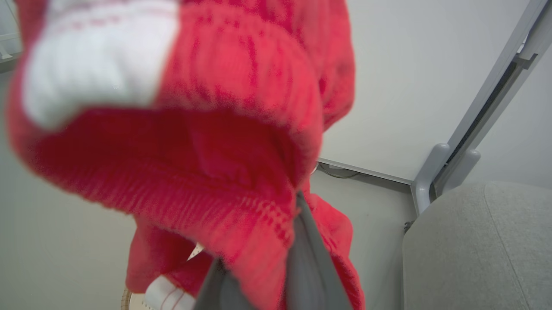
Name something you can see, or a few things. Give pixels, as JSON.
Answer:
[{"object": "shorts", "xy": [224, 141]}]

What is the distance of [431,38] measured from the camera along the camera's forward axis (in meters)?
0.457

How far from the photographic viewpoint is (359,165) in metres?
0.726

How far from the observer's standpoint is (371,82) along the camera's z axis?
0.558 meters

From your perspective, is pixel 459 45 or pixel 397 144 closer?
pixel 459 45

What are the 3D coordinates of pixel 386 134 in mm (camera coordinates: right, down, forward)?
(339, -57, 626)

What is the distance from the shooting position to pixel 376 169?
709mm

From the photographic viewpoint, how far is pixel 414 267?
38.2cm

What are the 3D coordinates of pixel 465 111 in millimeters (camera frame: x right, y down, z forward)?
(488, -108, 515)

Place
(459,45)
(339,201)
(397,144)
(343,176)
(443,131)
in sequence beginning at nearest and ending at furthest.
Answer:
(459,45) → (443,131) → (397,144) → (339,201) → (343,176)

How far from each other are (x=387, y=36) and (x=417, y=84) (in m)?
0.145

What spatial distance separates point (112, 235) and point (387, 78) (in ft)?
2.858

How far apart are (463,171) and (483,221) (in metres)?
0.407

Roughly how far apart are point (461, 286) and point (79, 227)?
89.2cm

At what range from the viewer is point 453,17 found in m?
0.421

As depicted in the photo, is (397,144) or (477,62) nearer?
(477,62)

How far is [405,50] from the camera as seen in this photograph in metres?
0.488

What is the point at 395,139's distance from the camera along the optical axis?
62.6 cm
